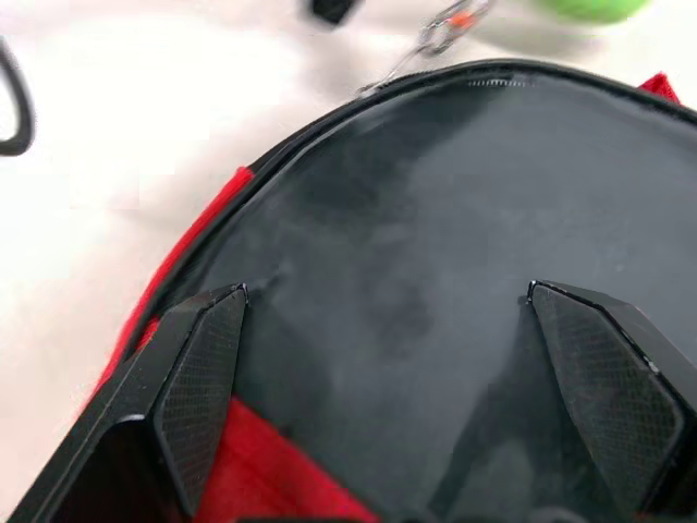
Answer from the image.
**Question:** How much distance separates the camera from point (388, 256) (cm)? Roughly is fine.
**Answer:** ~11 cm

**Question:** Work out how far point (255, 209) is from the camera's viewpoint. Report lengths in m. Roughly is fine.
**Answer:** ~0.11 m

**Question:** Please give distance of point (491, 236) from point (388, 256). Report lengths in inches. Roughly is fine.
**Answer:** ~1 in

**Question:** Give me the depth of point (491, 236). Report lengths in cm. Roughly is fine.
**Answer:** ~11 cm

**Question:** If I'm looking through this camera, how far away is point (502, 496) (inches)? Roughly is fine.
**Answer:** ~3 in

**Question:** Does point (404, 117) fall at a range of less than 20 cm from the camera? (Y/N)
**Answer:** Y

